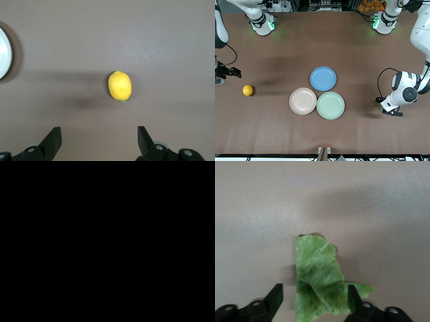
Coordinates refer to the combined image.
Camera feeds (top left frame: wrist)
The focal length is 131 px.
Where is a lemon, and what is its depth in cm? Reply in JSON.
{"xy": [119, 86], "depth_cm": 34.6}
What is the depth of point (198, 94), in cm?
39.9
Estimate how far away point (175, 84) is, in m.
0.397
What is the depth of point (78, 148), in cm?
44.1
